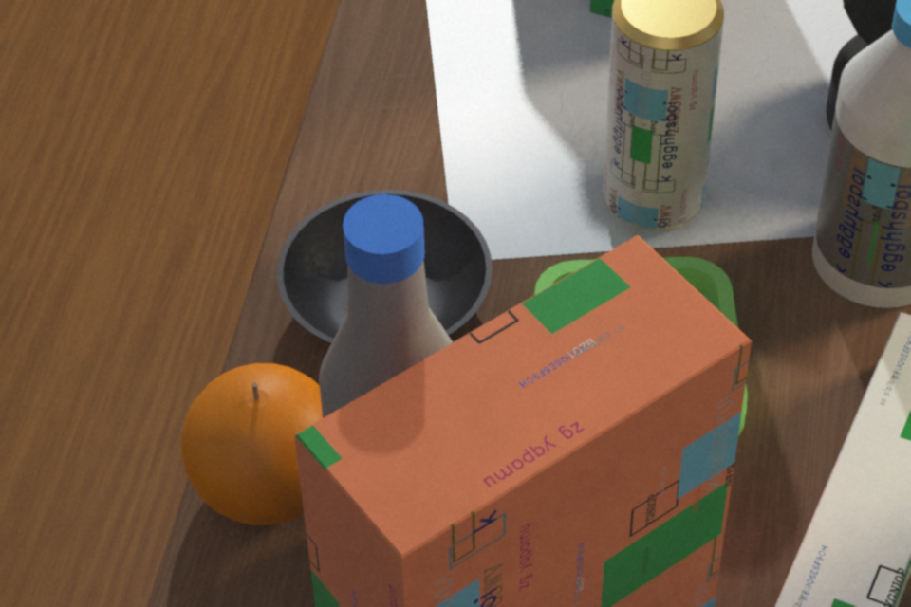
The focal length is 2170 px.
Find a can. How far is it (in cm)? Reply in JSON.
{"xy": [660, 109], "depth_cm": 104.6}
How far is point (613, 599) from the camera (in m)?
0.885
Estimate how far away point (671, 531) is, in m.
0.877
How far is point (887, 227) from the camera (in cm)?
103.7
